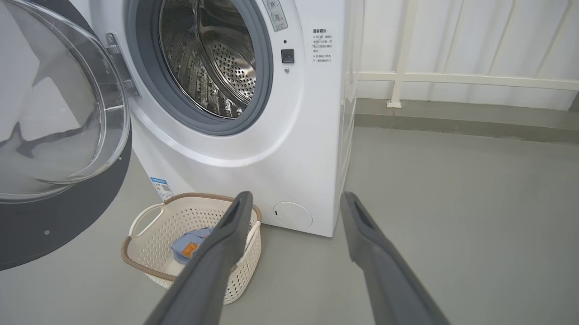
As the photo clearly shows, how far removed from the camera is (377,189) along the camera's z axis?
2.402ft

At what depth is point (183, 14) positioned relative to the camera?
0.572 m

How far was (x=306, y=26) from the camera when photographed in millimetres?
316

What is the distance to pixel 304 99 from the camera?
0.381 meters

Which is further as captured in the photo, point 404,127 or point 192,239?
point 404,127

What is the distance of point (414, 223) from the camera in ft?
1.992

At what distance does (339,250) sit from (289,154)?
28.7 centimetres

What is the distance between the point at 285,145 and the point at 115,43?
1.368ft

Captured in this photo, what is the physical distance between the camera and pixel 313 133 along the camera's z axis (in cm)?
41.2

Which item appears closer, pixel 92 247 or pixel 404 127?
pixel 92 247

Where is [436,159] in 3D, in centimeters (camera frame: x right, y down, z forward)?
(56.9, -1.1, 84.8)

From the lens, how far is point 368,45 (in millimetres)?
1007

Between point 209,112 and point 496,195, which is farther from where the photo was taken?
point 496,195

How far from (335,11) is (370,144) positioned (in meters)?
0.754

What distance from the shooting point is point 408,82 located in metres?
1.135

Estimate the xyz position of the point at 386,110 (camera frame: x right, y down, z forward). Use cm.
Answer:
(47.9, -24.9, 108.3)

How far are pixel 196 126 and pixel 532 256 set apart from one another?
0.846 m
